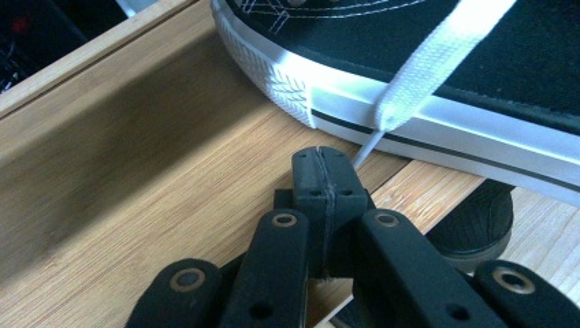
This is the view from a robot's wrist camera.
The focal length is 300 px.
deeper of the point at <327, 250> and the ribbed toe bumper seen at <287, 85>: The ribbed toe bumper seen at <287, 85>
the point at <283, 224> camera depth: 2.8 inches
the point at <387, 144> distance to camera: 4.6 inches
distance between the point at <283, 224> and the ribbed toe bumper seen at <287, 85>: 2.6 inches
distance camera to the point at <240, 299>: 1.9 inches
